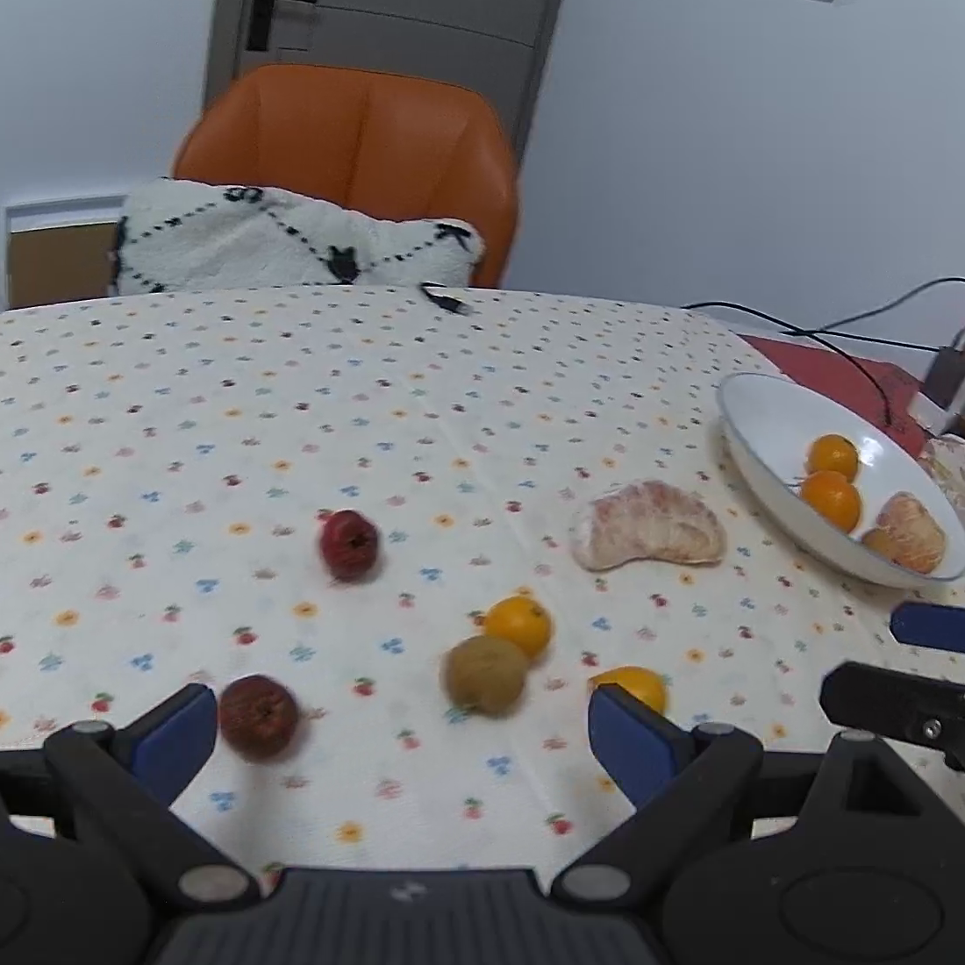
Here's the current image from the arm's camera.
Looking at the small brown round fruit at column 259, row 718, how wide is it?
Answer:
1.0 inches
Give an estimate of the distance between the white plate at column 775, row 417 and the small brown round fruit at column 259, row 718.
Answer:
16.1 inches
